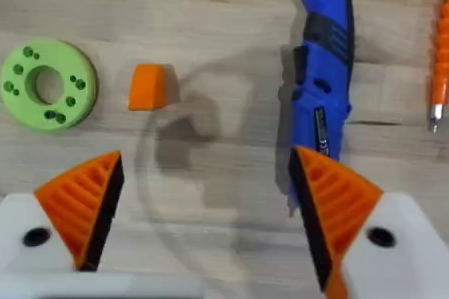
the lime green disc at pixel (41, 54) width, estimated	0.091 m.
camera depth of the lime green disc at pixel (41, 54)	0.345 m.
